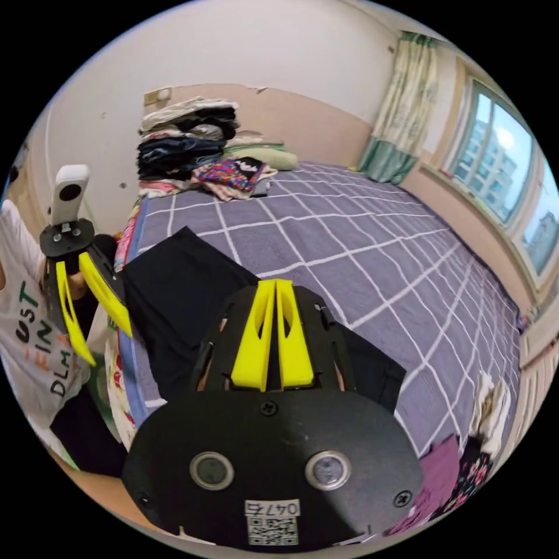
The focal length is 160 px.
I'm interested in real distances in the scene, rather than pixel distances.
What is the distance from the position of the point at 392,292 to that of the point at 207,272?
0.587m

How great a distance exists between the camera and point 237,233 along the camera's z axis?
0.524 metres

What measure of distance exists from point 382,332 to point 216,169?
92.5 cm

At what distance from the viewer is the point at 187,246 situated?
427mm

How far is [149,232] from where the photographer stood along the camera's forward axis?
46.4 centimetres

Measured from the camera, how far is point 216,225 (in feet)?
1.763

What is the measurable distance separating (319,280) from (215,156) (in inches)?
34.08

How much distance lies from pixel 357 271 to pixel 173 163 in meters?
0.928

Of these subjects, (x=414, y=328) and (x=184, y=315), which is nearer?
(x=184, y=315)

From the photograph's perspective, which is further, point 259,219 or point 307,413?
point 259,219

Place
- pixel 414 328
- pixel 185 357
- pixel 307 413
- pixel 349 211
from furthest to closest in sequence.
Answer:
1. pixel 349 211
2. pixel 414 328
3. pixel 185 357
4. pixel 307 413

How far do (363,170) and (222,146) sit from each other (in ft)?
5.526

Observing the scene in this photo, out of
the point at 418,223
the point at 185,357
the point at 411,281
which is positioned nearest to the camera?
the point at 185,357

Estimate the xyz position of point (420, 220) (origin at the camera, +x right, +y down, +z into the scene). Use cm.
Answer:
(118.4, -52.4, 102.9)

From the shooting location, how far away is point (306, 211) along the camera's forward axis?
2.247ft

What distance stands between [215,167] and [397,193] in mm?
1846

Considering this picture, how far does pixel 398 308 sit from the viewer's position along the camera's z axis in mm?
452

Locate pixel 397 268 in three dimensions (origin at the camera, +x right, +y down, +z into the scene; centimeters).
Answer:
(48.1, -6.0, 57.0)

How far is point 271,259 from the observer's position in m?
0.481

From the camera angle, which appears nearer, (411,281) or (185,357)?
(185,357)

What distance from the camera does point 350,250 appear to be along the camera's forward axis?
0.573m

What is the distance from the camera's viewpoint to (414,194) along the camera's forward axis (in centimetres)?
138.8

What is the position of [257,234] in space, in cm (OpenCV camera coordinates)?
(-7.8, -16.4, 53.6)
